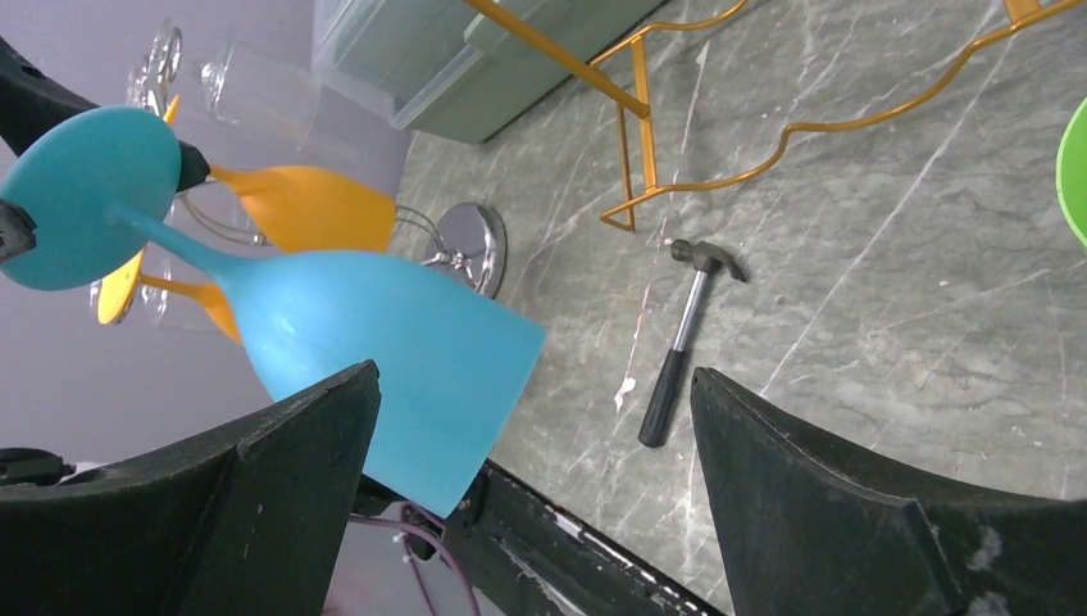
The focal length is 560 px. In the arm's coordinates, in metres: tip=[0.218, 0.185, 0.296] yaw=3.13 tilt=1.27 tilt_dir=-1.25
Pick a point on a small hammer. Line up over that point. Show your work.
Small hammer: pixel (708, 257)
Spot straight below the gripper: (884, 418)
Error right in the picture ~ -0.099 m
Error up in the picture ~ 0.125 m
Picture right, in the arm's axes = (cos(yaw), sin(yaw)) = (cos(3.13), sin(3.13)) = (-1.000, 0.012)
Picture up, in the arm's axes = (-sin(yaw), cos(yaw)) = (-0.012, -1.000)
Move = error right * picture right + error up * picture up = -0.099 * (-1.000, 0.012) + 0.125 * (-0.012, -1.000) = (0.098, -0.126) m
Target = tip + move = (0.218, 0.185) + (0.098, -0.126) = (0.316, 0.059) m
Length of the move = sqrt(0.098**2 + (-0.126)**2) = 0.160 m
Lined up to begin with (within 0.02 m)? 0.160 >= 0.02, so no
